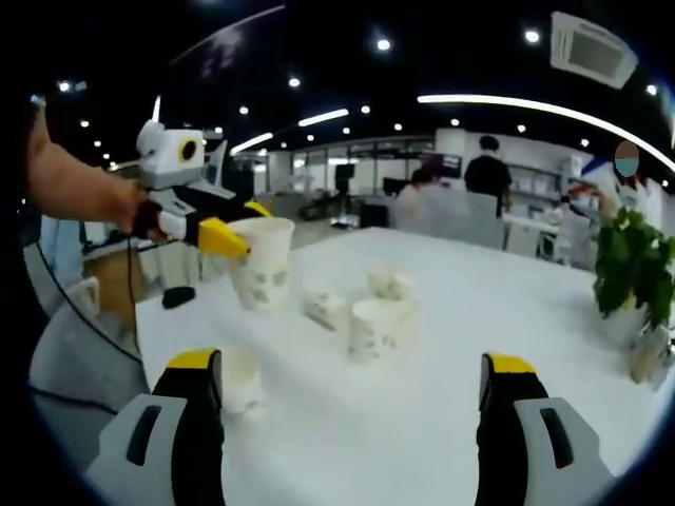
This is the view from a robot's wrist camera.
Give me the depth of the white worktop @ <422, 421>. Use cm. Roughly is fine.
20 cm.
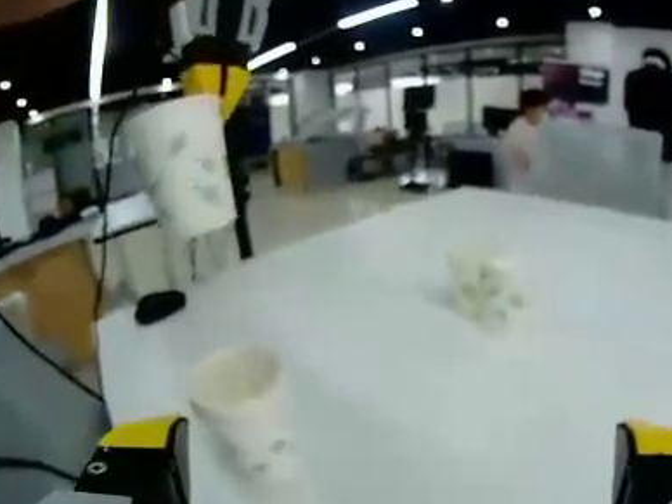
Give me the depth of the held cup @ <184, 168>. Use cm. Roughly is fine.
21 cm.
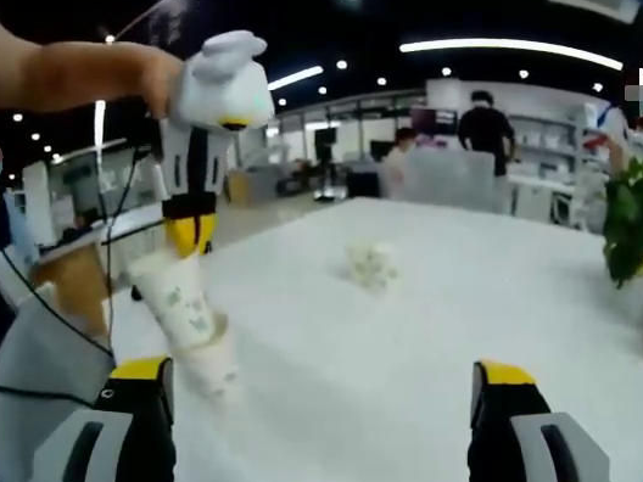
Give me the depth of the worktop @ <429, 318>. Use cm. Roughly is fine.
37 cm.
